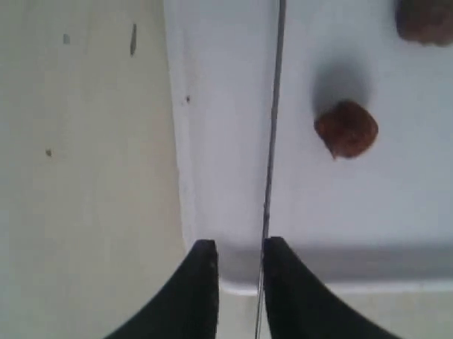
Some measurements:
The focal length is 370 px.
In a left-to-right mirrored copy of this picture, which half holds the part of the white tray seen at [378, 221]: left or right?
A) right
B) left
Answer: B) left
Which way should the camera turn, right or left, for the white tray seen at [378, 221] to still be visible after whatever is at the centre of the current view has left the frame?
A) right
B) left
Answer: A) right
